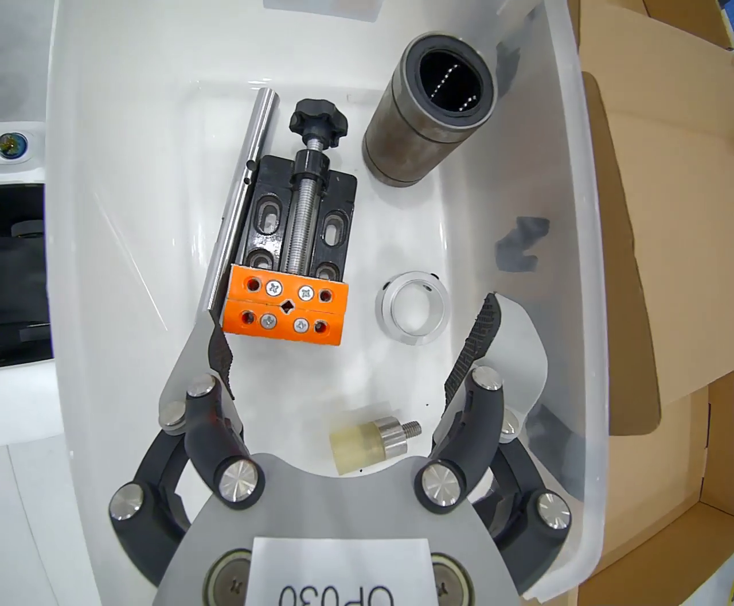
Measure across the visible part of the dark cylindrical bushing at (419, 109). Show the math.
Physical size ≈ 4.9 cm
Edge pixels: (384, 92), (470, 135)
Size in pixels = √((470 − 384)² + (135 − 92)²) = 96 px
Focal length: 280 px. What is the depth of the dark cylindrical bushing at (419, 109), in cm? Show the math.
Distance = focal length × physical size ÷ size in pixels = 280 × 4.9 ÷ 96 = 14.3 cm
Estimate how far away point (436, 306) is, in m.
0.199
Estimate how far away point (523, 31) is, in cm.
12.2
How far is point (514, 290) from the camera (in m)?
0.152
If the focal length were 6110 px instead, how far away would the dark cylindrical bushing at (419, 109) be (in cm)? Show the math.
Distance = focal length × physical size ÷ size in pixels = 6110 × 4.9 ÷ 96 = 311.9 cm
